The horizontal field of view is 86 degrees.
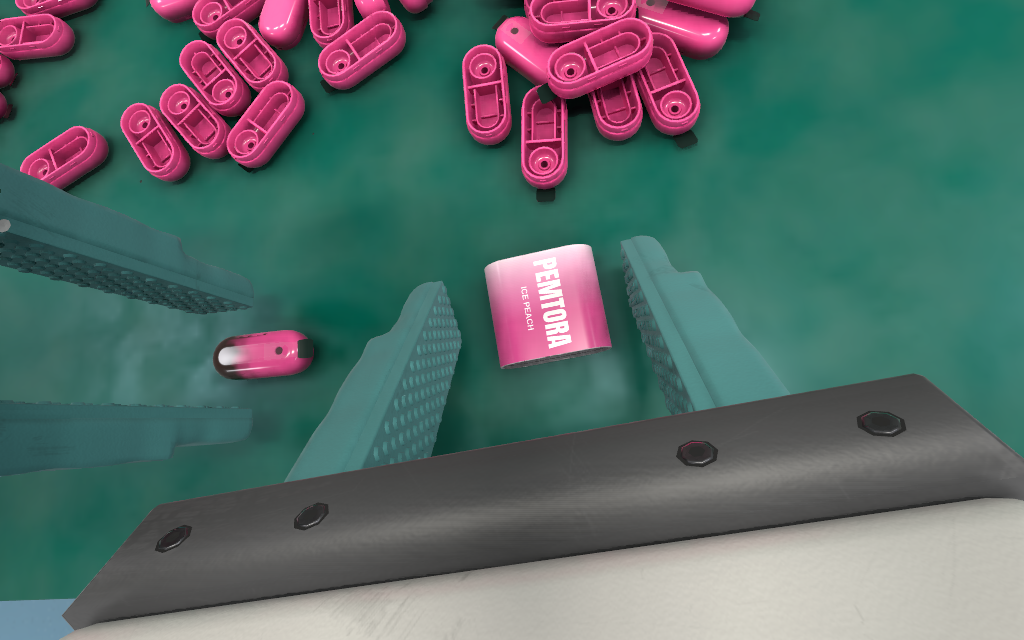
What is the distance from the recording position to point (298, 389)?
22.6 cm

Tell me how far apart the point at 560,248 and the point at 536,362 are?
4.4cm

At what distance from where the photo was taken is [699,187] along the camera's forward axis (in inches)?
8.29

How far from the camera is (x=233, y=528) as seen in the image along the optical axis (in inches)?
2.96

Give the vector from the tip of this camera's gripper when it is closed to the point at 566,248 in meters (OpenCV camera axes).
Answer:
(0.011, -0.017, 0.012)

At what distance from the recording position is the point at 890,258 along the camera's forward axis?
0.19m

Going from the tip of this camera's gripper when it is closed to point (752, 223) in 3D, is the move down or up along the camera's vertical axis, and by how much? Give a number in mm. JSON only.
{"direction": "up", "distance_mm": 27}

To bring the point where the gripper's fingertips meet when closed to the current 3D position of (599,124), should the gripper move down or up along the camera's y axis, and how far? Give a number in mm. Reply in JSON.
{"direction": "up", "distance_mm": 66}

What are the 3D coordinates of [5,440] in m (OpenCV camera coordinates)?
(-0.106, 0.025, 0.116)

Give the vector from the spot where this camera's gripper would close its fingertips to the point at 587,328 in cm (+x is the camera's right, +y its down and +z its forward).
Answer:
(1.8, 1.2, 0.6)

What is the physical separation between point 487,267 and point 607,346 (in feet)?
0.17

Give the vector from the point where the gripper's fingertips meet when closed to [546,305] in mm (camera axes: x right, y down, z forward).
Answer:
(4, 4, 10)

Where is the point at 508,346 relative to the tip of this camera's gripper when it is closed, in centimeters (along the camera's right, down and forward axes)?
(-1.0, 1.8, 1.1)

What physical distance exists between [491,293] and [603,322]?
0.138 ft

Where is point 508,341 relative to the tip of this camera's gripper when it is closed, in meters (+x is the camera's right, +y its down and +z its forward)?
(-0.010, 0.017, 0.011)

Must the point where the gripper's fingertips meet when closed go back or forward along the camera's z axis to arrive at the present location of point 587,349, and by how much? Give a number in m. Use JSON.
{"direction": "forward", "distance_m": 0.022}

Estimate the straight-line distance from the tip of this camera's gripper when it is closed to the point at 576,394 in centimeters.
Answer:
4.5

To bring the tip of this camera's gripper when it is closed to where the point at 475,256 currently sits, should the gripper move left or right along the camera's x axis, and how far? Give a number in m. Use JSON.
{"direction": "left", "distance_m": 0.023}

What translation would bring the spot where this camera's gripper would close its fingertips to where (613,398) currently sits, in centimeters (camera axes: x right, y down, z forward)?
(2.9, 3.8, 1.8)

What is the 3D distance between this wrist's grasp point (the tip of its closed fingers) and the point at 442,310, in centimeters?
3.3
